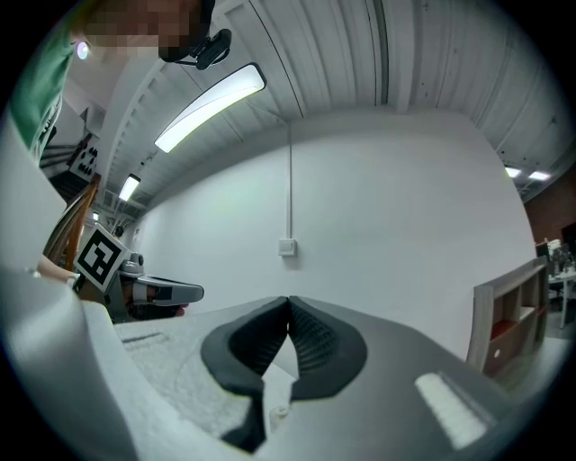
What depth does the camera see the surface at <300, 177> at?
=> Approx. 87.0 centimetres.
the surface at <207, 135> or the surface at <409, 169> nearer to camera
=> The surface at <409, 169>.
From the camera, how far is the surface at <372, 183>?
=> Approx. 68.6 centimetres.
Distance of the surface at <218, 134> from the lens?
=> Approx. 123.8 centimetres.
